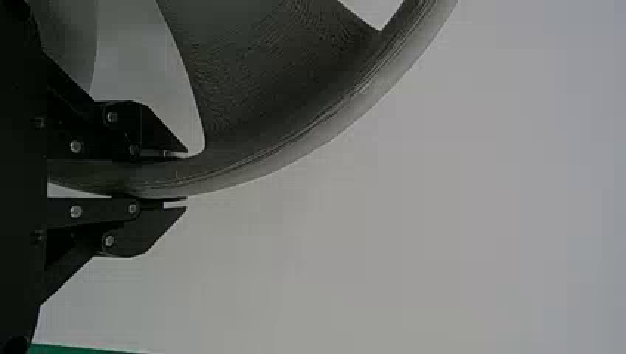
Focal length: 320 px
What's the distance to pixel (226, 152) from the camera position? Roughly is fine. approx. 12 centimeters
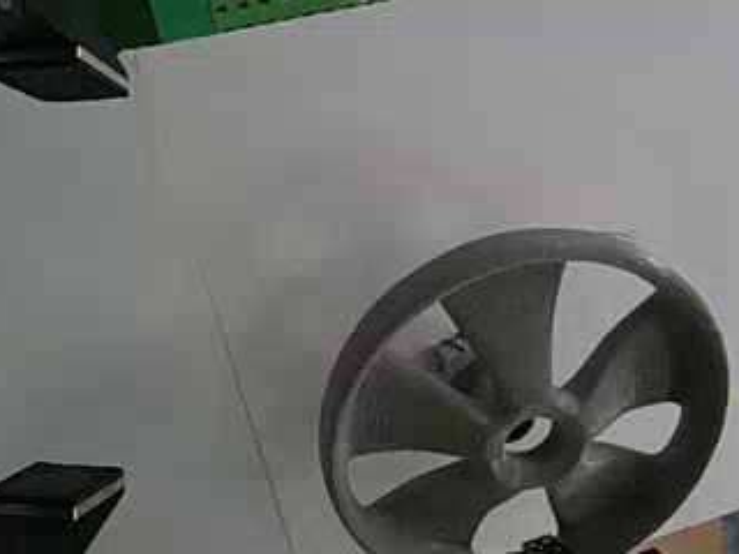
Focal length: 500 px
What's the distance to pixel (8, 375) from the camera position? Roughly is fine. approx. 40 centimeters
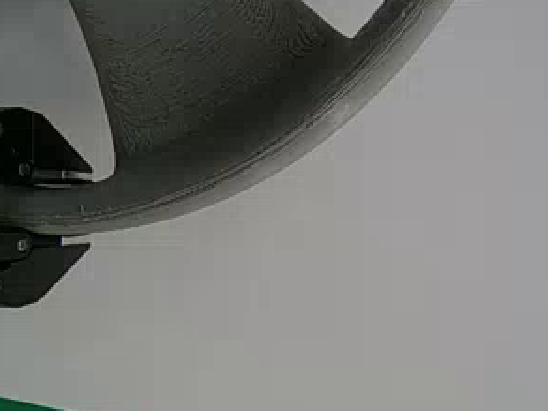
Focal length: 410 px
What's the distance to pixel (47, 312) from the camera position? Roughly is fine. approx. 25 centimeters
